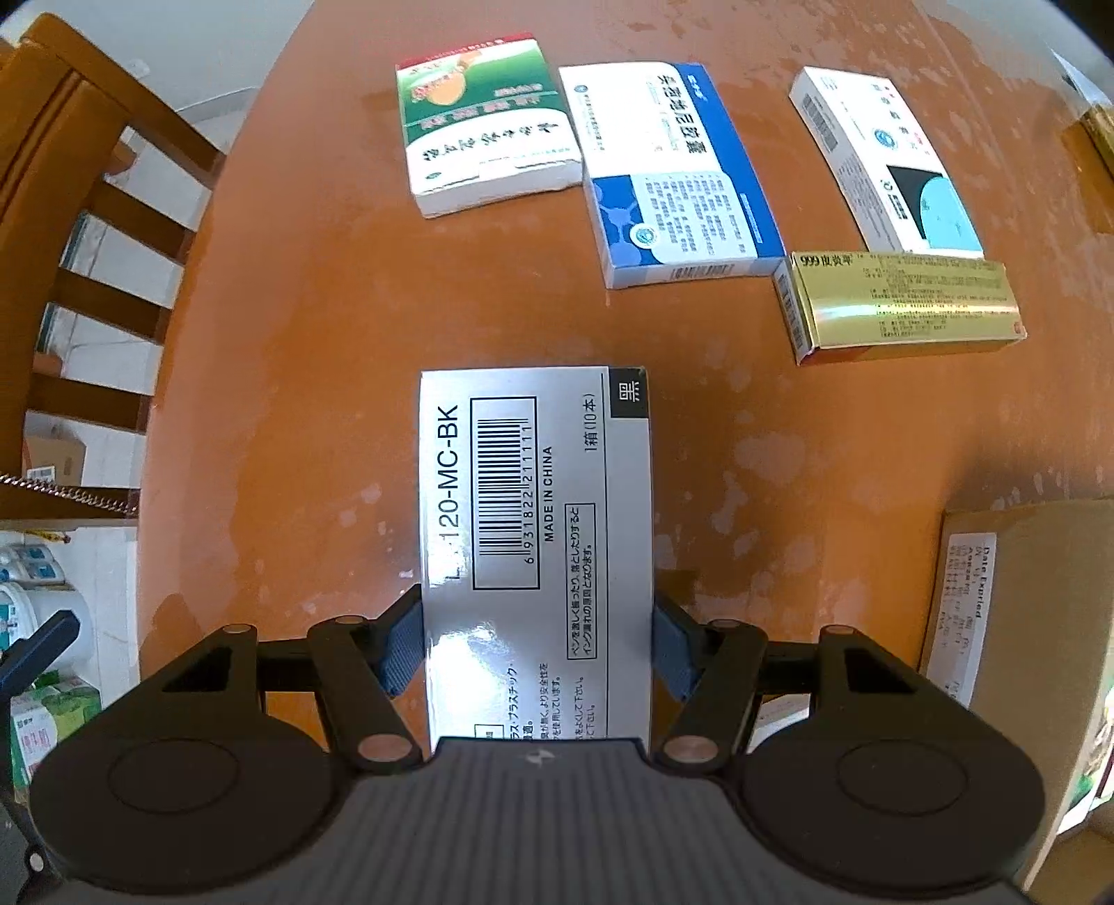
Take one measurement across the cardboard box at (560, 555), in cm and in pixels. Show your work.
Physical size ~ 5.3 cm
Opposite edges: (422, 557), (651, 554)
Size in the image = sqrt((651 - 422)**2 + (557 - 554)**2) = 229 px
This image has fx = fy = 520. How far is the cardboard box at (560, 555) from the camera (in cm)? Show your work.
Distance = focal length * physical size / size in the image = 520 * 5.3 / 229 = 12.0 cm
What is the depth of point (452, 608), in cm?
11.8
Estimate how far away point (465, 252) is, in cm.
20.3
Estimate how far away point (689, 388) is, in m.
0.19
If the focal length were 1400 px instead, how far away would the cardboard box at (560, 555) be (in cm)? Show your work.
Distance = focal length * physical size / size in the image = 1400 * 5.3 / 229 = 32.4 cm
